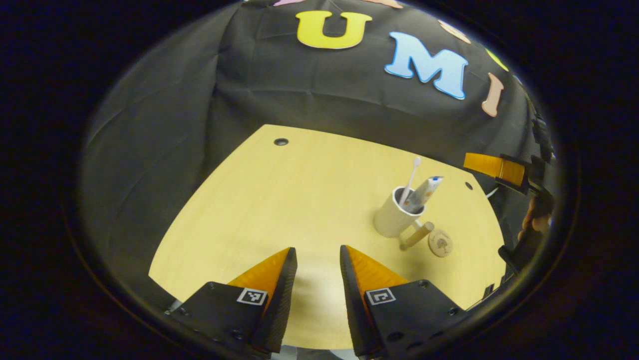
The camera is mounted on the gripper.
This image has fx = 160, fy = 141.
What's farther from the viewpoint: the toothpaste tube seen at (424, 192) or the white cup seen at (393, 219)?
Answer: white cup
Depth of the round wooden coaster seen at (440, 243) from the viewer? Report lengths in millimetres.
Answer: 317
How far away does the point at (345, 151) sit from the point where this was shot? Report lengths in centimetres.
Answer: 62
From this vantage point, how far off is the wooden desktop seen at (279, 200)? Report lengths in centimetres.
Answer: 40
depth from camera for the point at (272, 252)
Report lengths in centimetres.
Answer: 29
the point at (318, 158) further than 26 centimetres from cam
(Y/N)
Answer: Y
